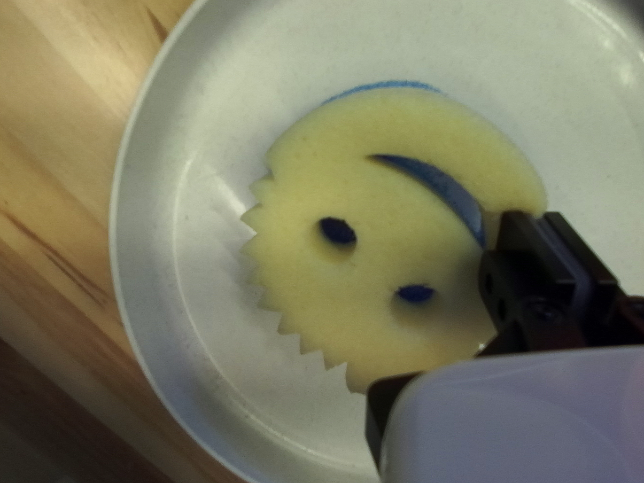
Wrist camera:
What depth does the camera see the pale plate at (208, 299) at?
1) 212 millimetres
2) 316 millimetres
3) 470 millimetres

1

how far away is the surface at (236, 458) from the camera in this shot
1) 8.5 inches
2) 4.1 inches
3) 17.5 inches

1

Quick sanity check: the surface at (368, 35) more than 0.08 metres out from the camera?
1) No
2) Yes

2

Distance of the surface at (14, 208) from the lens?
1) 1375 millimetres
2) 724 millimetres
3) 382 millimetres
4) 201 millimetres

4

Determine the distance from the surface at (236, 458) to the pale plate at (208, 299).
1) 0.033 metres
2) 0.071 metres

2

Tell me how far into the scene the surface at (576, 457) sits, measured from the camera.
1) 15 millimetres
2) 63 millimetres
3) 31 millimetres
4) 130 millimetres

2

